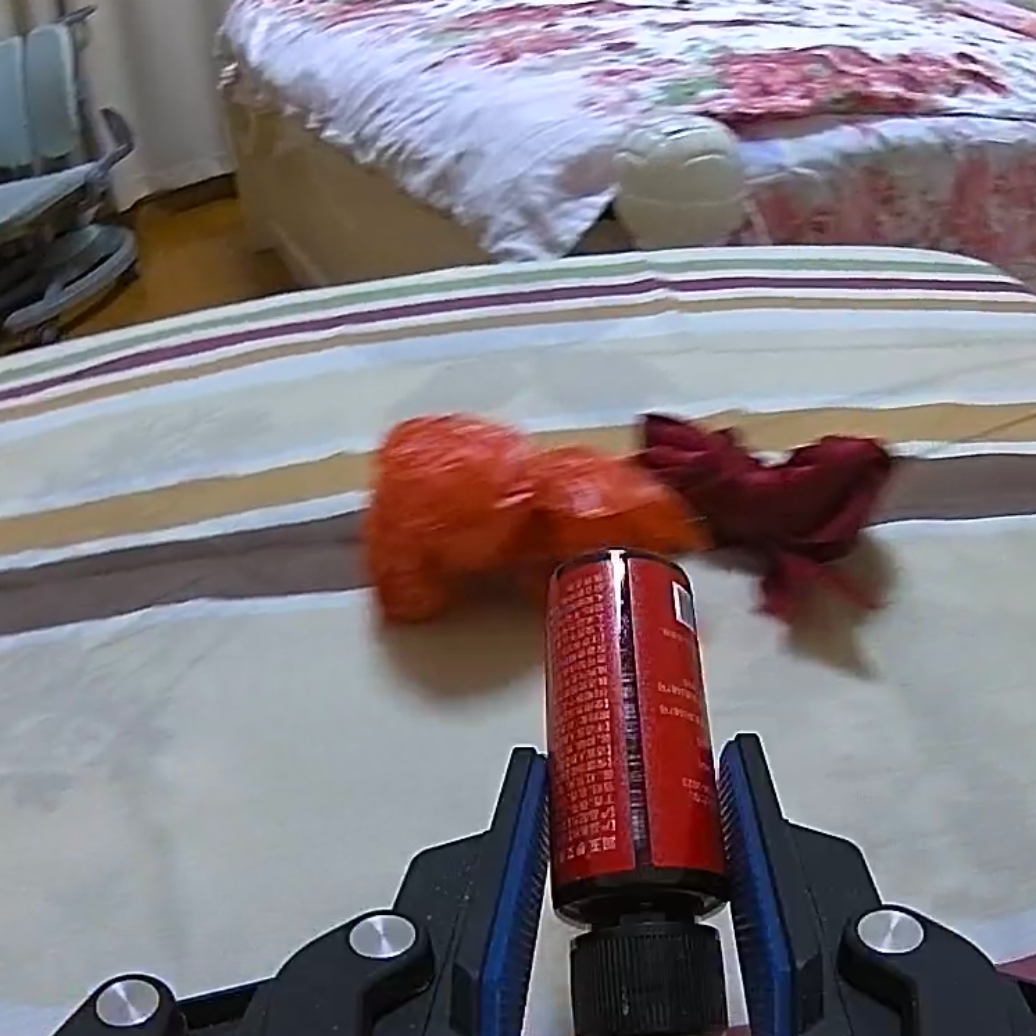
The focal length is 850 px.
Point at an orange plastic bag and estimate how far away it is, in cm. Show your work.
Location: (470, 497)
Endpoints: (364, 533), (634, 463)
Size in the image = √((634 − 364)² + (533 − 463)²) = 279 px
Actual size ≈ 6.4 cm
Depth = focal length × actual size / size in the image = 850 × 6.4 / 279 = 19.5 cm
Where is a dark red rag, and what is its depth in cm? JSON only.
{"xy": [801, 510], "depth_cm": 20.0}
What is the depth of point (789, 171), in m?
0.603
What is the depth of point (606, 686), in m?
0.113
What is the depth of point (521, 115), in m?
0.595
